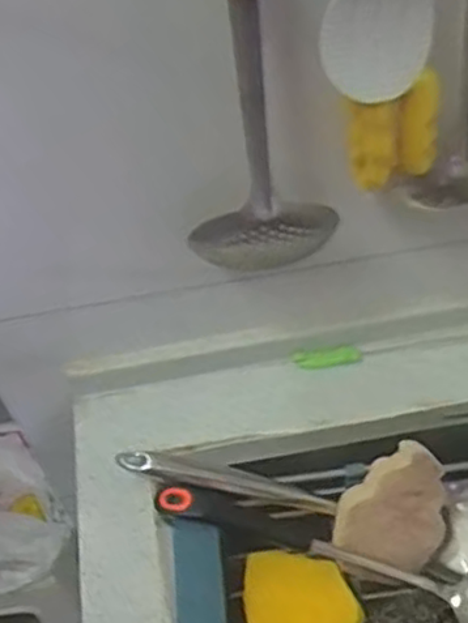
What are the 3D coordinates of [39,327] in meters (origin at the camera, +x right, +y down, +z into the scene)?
(-0.159, 0.014, 0.697)

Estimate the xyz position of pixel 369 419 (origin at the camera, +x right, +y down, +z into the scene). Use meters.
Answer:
(0.119, 0.095, 0.722)

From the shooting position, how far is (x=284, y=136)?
58.8 centimetres

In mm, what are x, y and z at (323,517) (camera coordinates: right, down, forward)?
(78, 180, 709)

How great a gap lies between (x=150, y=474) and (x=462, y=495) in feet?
0.918

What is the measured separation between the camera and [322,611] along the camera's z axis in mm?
653

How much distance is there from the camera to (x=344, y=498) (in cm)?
68.9

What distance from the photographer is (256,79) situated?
54.3cm

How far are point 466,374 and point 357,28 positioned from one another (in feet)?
1.155

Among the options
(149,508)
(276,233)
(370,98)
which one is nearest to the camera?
(370,98)

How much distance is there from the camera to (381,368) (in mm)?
747

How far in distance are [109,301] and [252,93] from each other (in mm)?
223

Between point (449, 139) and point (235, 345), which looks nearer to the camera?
point (449, 139)

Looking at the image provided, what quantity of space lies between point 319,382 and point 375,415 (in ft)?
0.198

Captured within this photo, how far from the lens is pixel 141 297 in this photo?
695 mm

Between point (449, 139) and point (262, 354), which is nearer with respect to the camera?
point (449, 139)

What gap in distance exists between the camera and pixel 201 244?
622 millimetres

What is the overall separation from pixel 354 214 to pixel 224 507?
0.261 m

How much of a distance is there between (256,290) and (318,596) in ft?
0.862

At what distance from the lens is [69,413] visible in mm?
768

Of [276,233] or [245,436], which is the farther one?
[245,436]

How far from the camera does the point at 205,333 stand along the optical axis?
2.411 ft

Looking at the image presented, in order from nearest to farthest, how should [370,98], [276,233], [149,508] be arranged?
[370,98], [276,233], [149,508]
